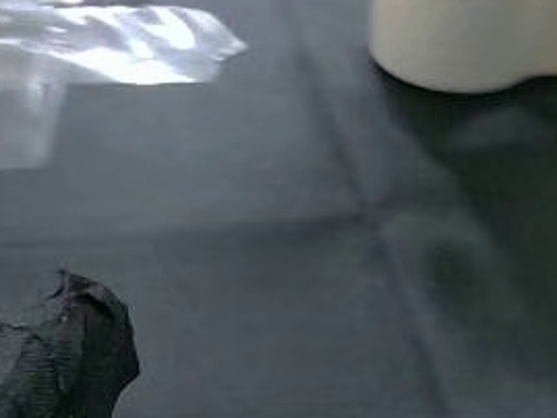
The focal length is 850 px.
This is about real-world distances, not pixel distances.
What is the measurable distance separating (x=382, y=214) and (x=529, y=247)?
0.127 feet

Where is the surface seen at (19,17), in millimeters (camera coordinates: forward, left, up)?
(301, 90, 67)

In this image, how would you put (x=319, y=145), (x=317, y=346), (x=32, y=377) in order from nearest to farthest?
(x=32, y=377) → (x=317, y=346) → (x=319, y=145)

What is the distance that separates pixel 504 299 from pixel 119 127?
0.122 metres

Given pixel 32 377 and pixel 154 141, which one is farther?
pixel 154 141

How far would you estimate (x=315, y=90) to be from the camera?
26.8 centimetres

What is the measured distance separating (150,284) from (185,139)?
0.201ft

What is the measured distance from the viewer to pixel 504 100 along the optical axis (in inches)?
10.44

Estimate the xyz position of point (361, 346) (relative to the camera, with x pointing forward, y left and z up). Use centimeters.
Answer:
(18.3, -1.9, -3.0)

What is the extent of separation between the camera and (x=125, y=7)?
31.1 cm

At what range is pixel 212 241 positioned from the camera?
8.26 inches

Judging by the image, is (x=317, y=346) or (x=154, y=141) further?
(x=154, y=141)

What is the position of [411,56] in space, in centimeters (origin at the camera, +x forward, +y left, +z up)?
(26.6, -4.3, 4.9)

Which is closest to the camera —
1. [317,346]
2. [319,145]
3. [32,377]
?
[32,377]

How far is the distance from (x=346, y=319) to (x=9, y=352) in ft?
0.384

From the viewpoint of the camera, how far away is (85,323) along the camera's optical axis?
0.091m

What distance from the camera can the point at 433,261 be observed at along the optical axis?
0.205 m

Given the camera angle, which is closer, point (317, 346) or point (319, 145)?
point (317, 346)

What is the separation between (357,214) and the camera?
21.9 cm

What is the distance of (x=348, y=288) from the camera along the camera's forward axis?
19.7 cm

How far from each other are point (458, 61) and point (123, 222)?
0.118 m

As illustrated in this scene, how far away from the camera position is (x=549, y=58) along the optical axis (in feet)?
0.890
